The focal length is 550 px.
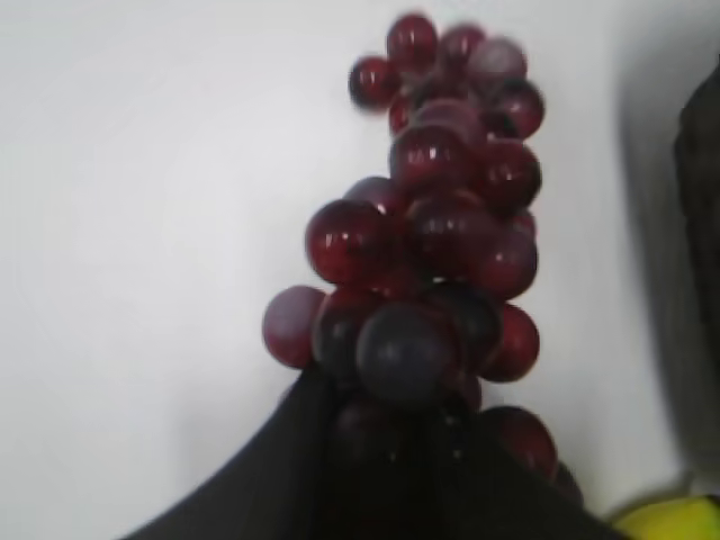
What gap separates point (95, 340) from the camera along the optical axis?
0.676 feet

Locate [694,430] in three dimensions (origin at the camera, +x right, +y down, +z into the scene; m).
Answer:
(0.119, 0.063, 0.200)

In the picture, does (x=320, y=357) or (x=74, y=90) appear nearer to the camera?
(x=320, y=357)

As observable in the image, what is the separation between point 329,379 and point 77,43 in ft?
0.607

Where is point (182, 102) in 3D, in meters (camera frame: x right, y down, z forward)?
(-0.070, -0.058, 0.213)

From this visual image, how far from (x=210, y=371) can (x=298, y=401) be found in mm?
118

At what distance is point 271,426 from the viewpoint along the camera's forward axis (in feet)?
0.292

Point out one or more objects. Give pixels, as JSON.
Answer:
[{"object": "grape", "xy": [433, 241]}]

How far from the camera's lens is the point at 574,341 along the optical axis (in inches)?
7.99

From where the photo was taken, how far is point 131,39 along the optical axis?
215 mm

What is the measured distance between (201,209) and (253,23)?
0.075 meters

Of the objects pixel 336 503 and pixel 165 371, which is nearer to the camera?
pixel 336 503

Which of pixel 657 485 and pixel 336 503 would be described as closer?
pixel 336 503

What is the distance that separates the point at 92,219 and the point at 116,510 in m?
0.106

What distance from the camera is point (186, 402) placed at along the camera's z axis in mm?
203

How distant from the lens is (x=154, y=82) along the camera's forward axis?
214 millimetres

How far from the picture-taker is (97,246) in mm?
209

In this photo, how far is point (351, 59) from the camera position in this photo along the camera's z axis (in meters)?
0.215
